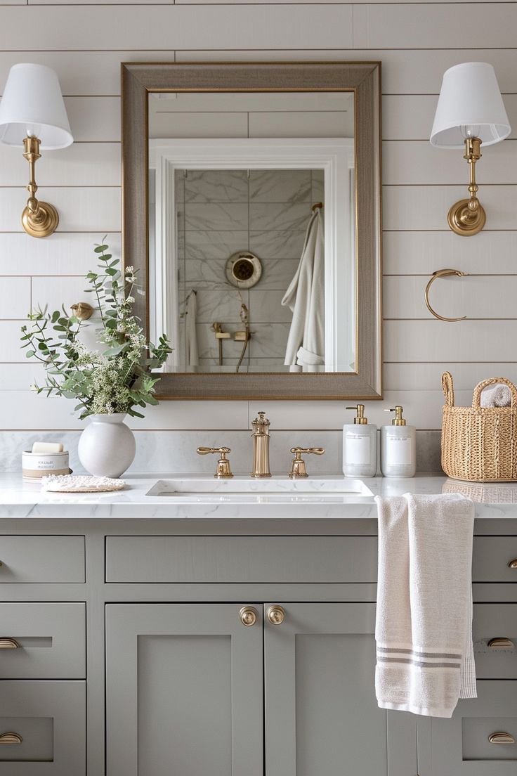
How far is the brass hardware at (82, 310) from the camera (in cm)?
193.4
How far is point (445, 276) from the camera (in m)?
1.938
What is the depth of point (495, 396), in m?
1.720
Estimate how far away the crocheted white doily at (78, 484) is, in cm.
156.9
